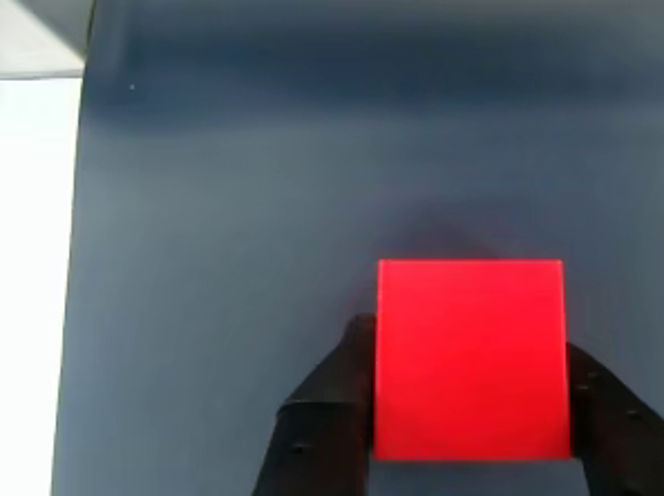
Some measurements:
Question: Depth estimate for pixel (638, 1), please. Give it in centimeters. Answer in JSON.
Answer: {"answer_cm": 12.6}

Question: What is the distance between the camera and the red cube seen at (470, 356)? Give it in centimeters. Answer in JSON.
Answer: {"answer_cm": 10.2}

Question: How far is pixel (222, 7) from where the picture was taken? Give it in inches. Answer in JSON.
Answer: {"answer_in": 5.4}

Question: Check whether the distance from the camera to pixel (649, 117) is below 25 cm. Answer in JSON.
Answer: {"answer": true}

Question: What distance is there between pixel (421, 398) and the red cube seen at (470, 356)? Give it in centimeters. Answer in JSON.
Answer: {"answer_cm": 1.2}

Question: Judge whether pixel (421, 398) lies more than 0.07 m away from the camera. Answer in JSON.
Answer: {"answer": true}

